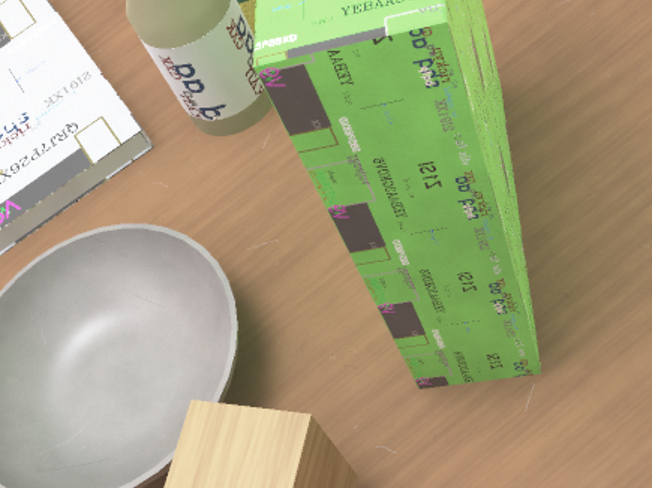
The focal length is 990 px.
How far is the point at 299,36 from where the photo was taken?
0.278m

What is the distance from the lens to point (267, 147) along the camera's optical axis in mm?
561

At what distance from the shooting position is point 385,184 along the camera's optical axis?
32.4cm

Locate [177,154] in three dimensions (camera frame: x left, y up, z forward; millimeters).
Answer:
(87, 52, 578)

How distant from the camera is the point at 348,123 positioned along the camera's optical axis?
11.75 inches

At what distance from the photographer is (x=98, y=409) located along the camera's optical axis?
49.4 cm

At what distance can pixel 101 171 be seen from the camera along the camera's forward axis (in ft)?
1.902

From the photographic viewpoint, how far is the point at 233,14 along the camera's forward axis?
524mm

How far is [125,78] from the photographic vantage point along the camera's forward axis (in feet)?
2.061

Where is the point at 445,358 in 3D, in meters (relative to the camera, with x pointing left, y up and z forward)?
(-0.051, -0.049, 0.428)

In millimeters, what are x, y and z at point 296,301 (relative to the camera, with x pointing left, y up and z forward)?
(15, -29, 499)

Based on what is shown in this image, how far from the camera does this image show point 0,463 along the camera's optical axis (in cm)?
46.5
